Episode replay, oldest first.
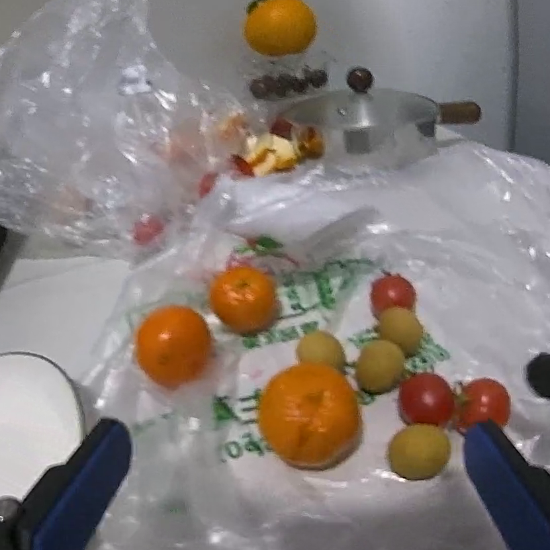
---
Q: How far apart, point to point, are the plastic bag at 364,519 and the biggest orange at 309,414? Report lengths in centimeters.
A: ~5.3 cm.
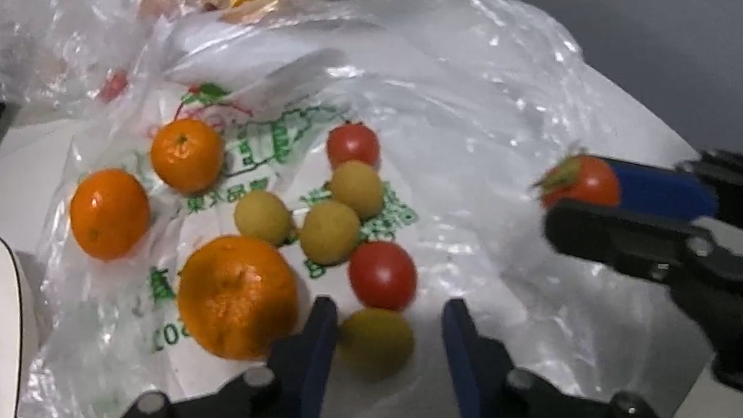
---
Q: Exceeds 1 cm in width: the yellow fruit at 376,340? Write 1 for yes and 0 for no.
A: 1
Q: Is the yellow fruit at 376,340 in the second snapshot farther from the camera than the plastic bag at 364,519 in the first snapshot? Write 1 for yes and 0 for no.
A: 0
